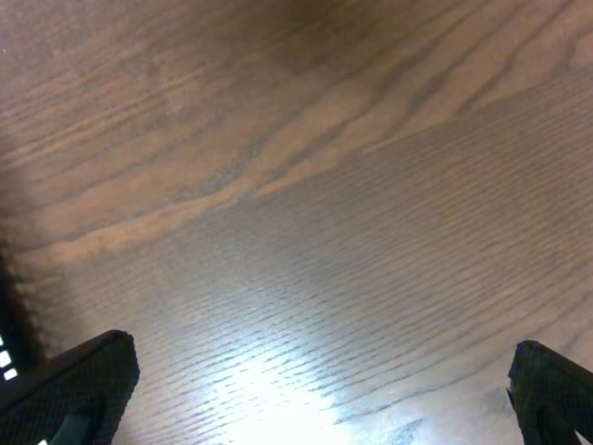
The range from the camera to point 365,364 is 26.6 centimetres.
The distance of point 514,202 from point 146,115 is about 24.6 centimetres.
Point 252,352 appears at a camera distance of 27.0 centimetres.
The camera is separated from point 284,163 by 26.0 centimetres.
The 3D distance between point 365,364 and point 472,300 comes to 8.3 centimetres.
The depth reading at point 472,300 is 25.9 centimetres.
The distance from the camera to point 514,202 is 25.3 centimetres.
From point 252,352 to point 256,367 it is 1.0 centimetres.
